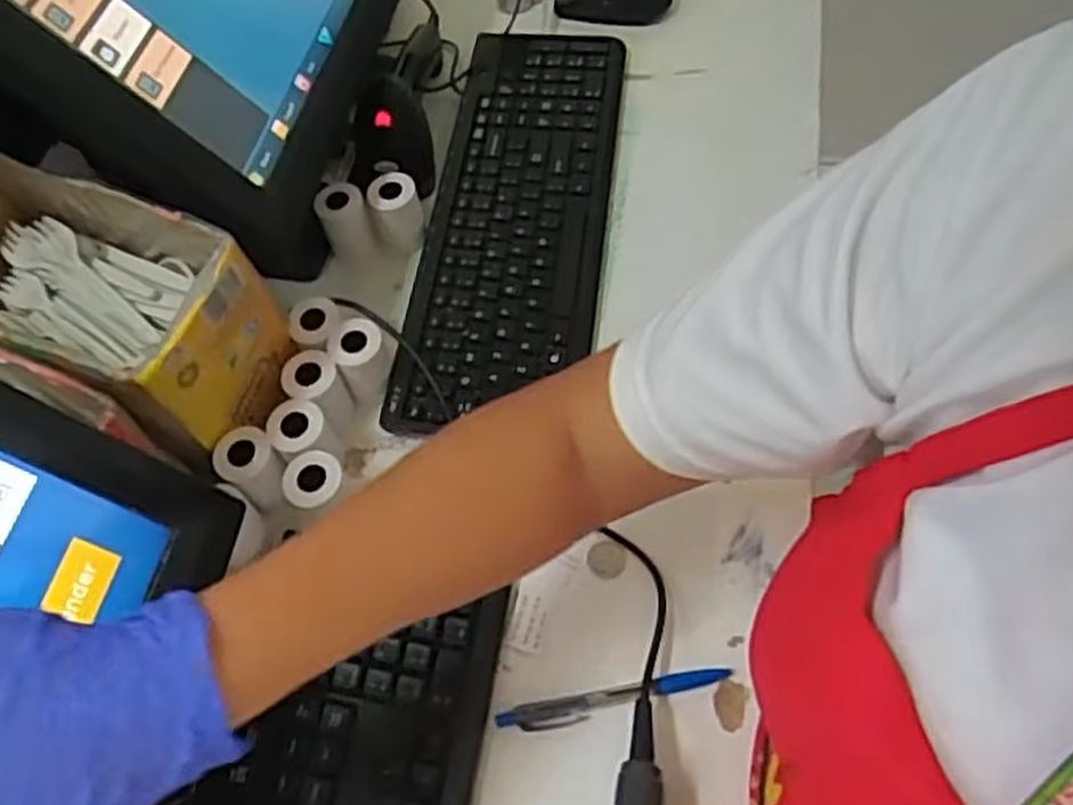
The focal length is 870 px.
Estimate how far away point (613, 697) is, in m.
0.491
